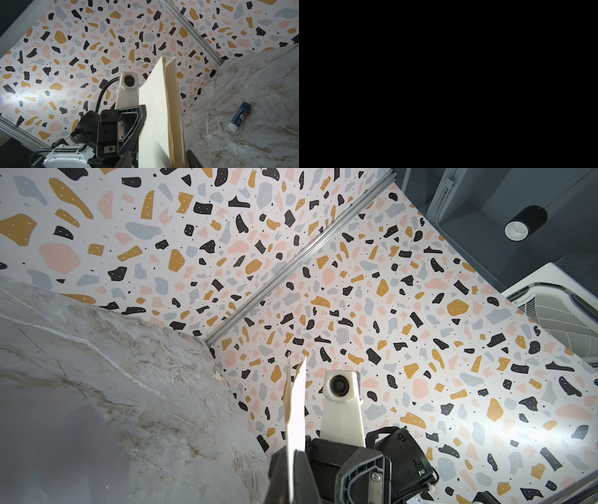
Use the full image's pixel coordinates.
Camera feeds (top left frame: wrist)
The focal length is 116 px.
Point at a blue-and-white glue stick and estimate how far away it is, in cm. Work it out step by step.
Pixel: (239, 119)
Edges: (231, 130), (248, 103)
Span in pixels = sqrt((248 - 231)**2 + (130 - 103)**2) = 32 px
Real span ~ 10.2 cm
Depth = focal length * real span / span in pixels = 116 * 10.2 / 32 = 37.0 cm
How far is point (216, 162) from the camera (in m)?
0.364
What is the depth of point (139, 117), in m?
0.145
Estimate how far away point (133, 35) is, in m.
0.705
